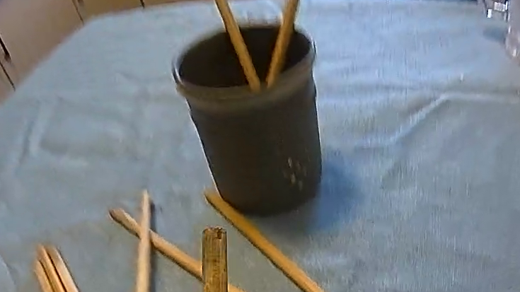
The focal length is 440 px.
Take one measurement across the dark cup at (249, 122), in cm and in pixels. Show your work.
Actual size ≈ 7.0 cm
Edges: (195, 126), (317, 119)
Size in the image = √((317 - 195)² + (126 - 119)²) = 122 px
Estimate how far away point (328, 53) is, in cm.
39.1
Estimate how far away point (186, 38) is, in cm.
49.0
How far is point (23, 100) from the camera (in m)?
0.503
